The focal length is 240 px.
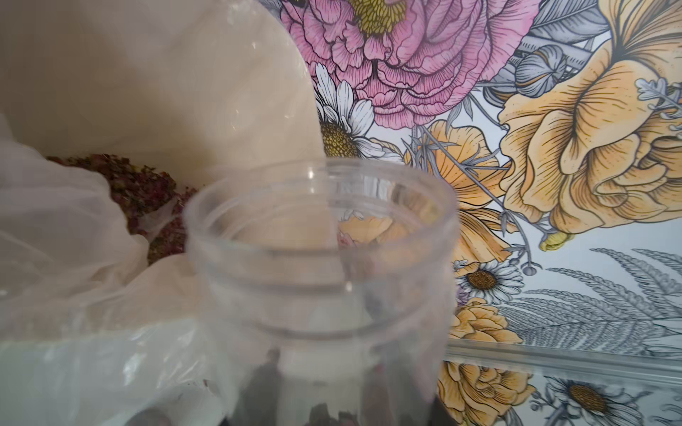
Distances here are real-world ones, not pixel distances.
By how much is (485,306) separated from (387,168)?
14.82 inches

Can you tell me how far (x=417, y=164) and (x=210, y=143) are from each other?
33.7cm

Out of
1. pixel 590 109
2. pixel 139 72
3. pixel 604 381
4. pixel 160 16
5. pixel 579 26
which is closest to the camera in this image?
pixel 160 16

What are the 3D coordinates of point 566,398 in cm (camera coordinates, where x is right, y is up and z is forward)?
(45.9, -32.3, 47.0)

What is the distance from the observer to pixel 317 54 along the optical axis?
0.401 m

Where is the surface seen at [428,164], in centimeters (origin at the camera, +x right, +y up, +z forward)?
(16.8, 9.7, 42.8)

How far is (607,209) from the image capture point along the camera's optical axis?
34.9 centimetres

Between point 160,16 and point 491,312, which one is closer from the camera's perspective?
point 160,16

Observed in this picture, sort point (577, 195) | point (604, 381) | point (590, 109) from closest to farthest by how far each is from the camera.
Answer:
1. point (590, 109)
2. point (577, 195)
3. point (604, 381)

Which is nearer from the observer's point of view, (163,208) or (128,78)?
(128,78)

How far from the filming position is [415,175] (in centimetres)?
44.2

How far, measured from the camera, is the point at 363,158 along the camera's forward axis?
0.472 metres

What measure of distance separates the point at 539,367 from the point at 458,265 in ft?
0.913

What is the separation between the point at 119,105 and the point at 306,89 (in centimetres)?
18.6

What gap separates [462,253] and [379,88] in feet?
1.126

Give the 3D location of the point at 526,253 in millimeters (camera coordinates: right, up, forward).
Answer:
(354, -53, 438)

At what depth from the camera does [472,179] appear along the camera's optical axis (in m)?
0.410

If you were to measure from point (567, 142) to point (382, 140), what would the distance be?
261mm

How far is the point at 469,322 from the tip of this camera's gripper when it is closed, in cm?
62.2

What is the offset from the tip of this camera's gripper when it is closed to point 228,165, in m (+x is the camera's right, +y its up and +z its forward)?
(-0.126, 0.113, 0.187)

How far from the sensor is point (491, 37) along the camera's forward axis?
299 millimetres

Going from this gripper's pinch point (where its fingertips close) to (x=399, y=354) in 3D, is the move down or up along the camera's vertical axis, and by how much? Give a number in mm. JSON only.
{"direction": "down", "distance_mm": 81}

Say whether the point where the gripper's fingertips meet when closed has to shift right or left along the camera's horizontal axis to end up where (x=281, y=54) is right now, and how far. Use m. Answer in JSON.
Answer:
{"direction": "left", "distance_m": 0.048}

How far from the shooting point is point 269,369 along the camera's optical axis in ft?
0.531

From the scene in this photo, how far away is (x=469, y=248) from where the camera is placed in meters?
0.483

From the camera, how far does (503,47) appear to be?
30.2 centimetres

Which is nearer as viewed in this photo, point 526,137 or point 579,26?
point 579,26
